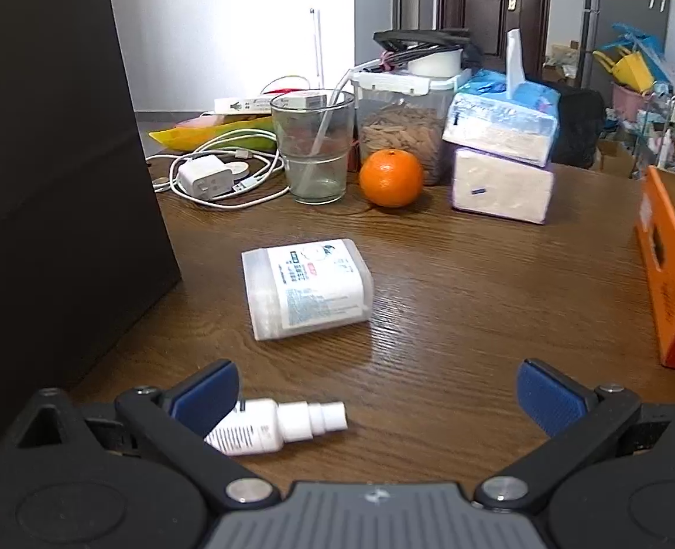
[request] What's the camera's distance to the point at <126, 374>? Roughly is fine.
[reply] 0.28 m, roughly.
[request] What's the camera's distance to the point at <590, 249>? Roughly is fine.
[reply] 0.37 m, roughly.
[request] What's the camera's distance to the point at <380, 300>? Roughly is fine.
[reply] 0.33 m, roughly.
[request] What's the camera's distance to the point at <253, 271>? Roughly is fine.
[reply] 0.29 m, roughly.
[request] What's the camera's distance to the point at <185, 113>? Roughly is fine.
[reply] 3.18 m, roughly.
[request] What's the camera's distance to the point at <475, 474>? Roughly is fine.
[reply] 0.21 m, roughly.
